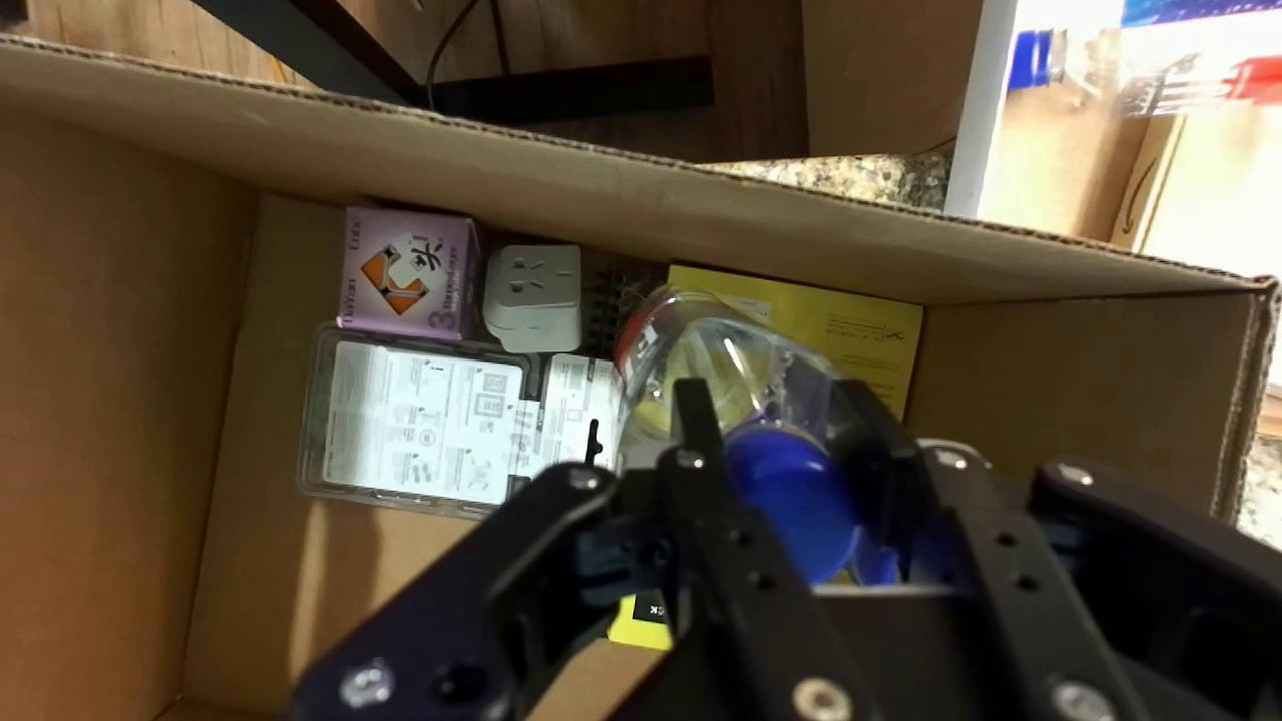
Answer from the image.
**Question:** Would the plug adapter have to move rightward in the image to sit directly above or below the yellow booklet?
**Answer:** Yes.

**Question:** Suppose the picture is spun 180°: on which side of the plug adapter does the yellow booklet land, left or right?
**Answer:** Left.

